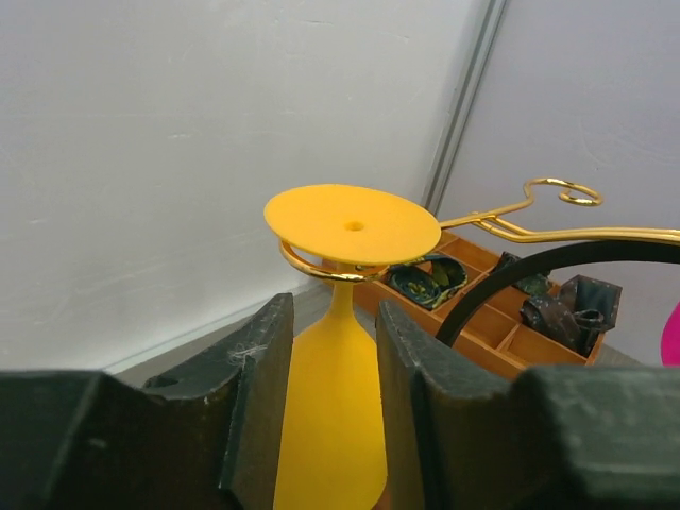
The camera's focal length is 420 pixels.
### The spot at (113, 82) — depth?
30.8 cm.

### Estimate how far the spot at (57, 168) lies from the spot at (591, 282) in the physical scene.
60.7 cm.

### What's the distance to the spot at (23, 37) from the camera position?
26.0 cm.

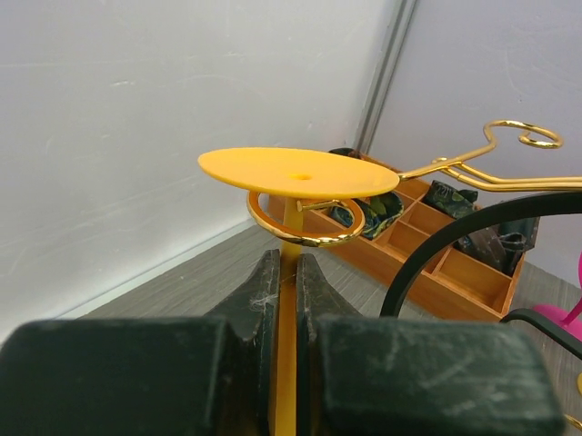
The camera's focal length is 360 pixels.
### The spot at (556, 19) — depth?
51.0 cm.

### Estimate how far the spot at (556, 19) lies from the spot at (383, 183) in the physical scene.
59.2 cm.

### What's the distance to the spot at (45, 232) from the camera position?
31.8 cm.

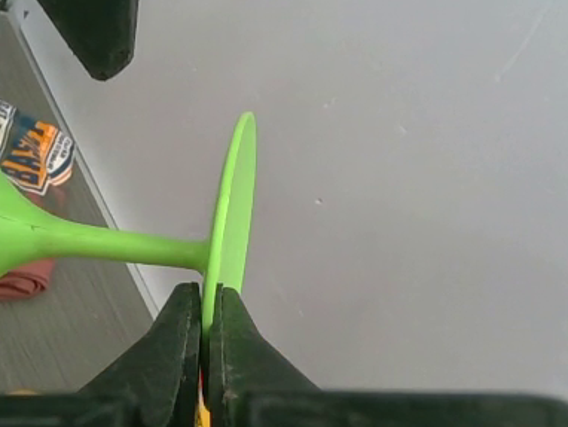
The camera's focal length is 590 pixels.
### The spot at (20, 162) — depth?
59.2 cm.

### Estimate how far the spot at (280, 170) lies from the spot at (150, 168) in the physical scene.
17.2 cm.

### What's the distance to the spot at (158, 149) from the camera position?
65.0 cm.

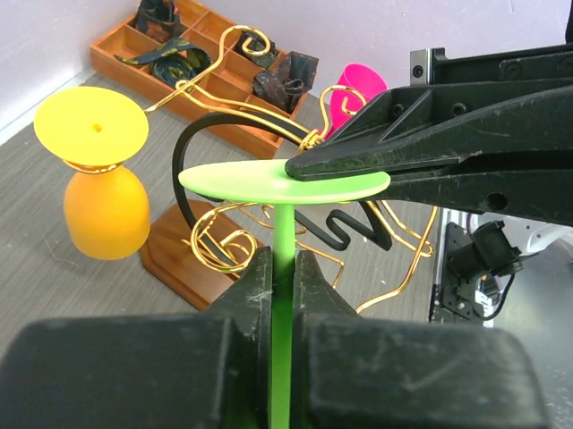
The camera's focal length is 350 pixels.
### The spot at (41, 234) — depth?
44.4 cm.

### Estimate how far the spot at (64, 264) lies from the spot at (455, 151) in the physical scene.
46.9 cm.

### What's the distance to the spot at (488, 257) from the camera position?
58.1 cm.

